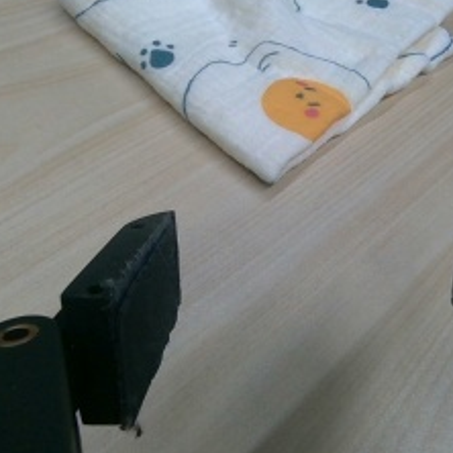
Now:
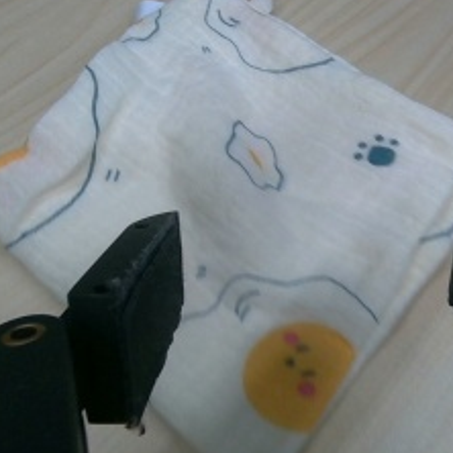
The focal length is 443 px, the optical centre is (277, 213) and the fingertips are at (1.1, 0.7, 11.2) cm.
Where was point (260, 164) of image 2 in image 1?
out of view
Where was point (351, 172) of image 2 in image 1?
[354, 9]
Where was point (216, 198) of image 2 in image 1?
out of view
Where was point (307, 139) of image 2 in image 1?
out of view
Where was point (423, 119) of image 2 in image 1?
out of view
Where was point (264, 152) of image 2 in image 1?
out of view
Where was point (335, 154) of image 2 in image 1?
out of view
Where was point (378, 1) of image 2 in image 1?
out of view
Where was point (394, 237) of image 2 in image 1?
[386, 42]
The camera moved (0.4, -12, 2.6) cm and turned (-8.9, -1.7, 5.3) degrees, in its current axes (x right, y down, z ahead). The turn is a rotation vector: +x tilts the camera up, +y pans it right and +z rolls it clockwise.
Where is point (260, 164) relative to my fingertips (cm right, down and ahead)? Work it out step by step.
Match in image 1: out of view, so can't triangulate
Depth by eye ~ 16.9 cm
Right of the camera = (x - centre x) * depth / focal length = (260 - 277) * 16.9 / 443 = -0.6 cm
Down from the camera = (y - centre y) * depth / focal length = (164 - 213) * 16.9 / 443 = -1.9 cm
From the fingertips = (right, down, depth) - fingertips = (-0.6, -1.9, 16.9) - (1.1, 0.7, 11.2) = (-1.7, -2.6, 5.7) cm
Would closing now pinch that exact spot? no
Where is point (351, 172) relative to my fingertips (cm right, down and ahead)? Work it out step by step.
Match in image 1: (354, 9)
Lens distortion: small
Without the rotation = (354, 9) rotated by (8.9, 1.7, -5.3) degrees = (351, -91)
Parallax in y = -91 - 172 = -263 px
Pixels from centre = -91 - 213 = -304 px
Depth = (focal length * move down - pixels from centre * move ahead) / parallax = (443 * (-12) - (-304) * 2.6) / (-263) = (-5316 - (-790.4)) / (-263) = -4525.6 / (-263) = 17.2 cm
Right of the camera = (x - centre x) * depth / focal length = (351 - 277) * 17.2 / 443 = 2.9 cm
Down from the camera = (y - centre y) * depth / focal length = (172 - 213) * 17.2 / 443 = -1.6 cm
From the fingertips = (right, down, depth) - fingertips = (2.9, -1.6, 17.2) - (1.1, 0.7, 11.2) = (1.8, -2.3, 6.0) cm
Would closing now pinch that exact spot? no
